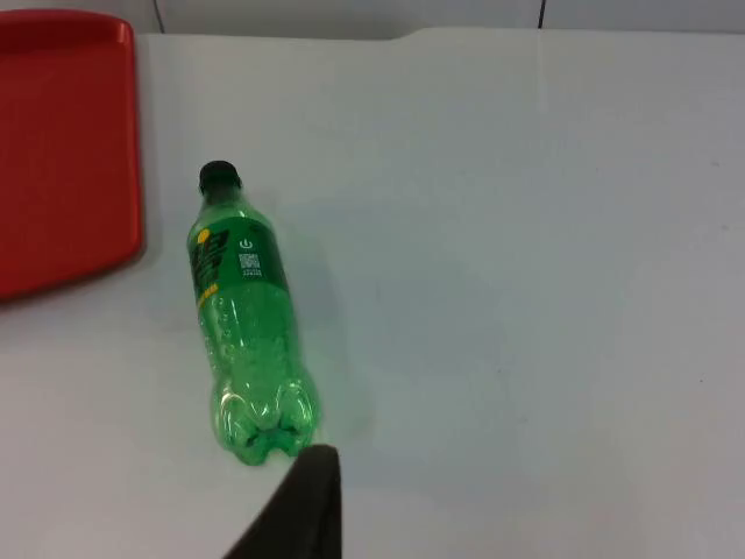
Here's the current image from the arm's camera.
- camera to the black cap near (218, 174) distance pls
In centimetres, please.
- ~53.2cm
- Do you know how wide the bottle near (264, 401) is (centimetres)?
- ~5.7cm
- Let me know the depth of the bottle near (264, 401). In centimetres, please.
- ~39.9cm
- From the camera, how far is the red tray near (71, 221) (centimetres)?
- ~56.0cm
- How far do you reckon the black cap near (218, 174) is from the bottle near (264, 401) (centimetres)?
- ~20.9cm
